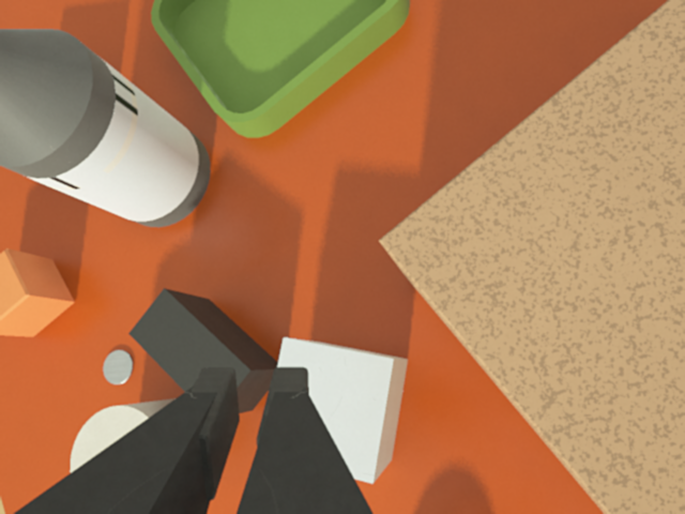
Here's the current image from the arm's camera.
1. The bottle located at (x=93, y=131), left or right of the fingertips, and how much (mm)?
Left by 92 mm.
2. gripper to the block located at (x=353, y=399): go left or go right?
Right.
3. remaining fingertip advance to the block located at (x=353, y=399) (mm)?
76 mm.
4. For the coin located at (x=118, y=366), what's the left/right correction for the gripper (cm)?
Left by 11.7 cm.
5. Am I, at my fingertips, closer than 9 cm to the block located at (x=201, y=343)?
No.
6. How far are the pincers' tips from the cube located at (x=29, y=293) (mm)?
230 mm.
